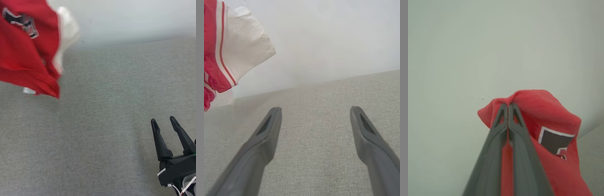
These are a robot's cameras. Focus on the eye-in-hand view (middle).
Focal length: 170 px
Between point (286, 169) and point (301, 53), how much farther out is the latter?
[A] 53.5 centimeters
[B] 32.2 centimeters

[B]

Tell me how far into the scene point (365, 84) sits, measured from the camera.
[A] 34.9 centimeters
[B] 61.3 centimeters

[A]

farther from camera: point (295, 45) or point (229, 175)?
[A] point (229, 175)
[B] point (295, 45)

[B]

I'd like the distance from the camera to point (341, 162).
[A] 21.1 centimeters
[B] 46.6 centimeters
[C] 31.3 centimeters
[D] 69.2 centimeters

[A]

